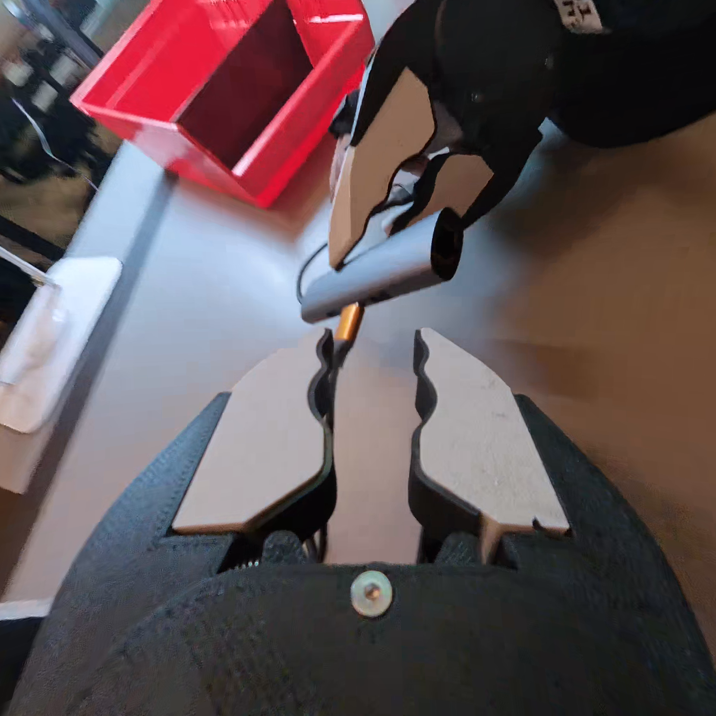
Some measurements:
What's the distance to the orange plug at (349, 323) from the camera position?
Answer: I'd say 16.5 cm.
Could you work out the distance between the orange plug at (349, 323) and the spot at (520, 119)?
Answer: It comes to 13.3 cm.
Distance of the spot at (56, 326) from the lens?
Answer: 44.6 cm from the camera.
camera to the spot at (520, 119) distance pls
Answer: It's about 16.9 cm away.
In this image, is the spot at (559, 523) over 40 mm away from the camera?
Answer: yes
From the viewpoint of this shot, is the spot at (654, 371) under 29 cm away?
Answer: yes
